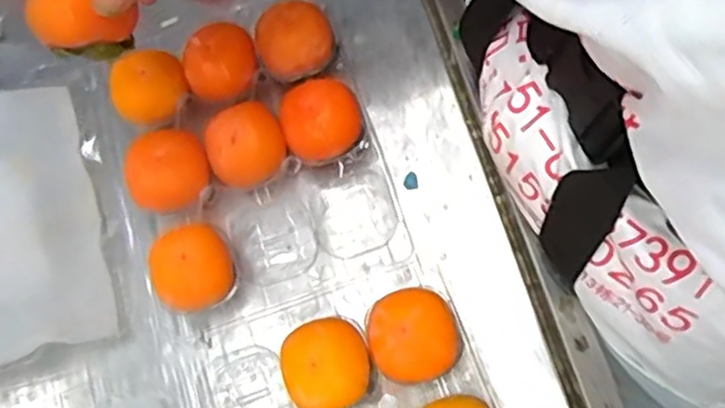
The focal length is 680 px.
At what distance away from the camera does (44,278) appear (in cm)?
44.6

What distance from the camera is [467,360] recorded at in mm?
433

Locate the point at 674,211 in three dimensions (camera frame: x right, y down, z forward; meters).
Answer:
(0.123, 0.003, 0.271)

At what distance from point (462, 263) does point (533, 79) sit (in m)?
0.141

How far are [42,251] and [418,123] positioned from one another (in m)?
0.271

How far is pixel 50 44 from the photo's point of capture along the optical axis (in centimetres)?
34.6

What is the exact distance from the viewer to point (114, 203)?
0.474m

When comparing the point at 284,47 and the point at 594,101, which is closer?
the point at 594,101

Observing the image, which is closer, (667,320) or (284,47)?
(667,320)

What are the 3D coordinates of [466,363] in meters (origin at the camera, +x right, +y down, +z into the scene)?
(0.066, 0.101, 0.433)

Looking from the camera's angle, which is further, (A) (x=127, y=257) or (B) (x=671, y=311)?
(A) (x=127, y=257)

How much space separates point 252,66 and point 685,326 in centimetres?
30.9

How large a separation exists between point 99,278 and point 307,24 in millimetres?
221

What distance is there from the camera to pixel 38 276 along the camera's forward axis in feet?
1.463

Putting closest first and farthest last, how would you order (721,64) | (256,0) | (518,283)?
(721,64) → (518,283) → (256,0)

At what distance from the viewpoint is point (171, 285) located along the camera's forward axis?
416 mm

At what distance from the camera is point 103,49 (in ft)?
1.164

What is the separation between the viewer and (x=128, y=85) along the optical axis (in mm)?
461

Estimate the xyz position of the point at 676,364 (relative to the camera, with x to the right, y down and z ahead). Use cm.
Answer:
(16.6, 8.5, 36.7)

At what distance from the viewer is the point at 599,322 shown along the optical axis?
39.5 cm

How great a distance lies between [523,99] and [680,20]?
0.157 meters

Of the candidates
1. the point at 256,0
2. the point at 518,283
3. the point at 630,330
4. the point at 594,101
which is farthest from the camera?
the point at 256,0

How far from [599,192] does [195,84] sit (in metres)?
0.283
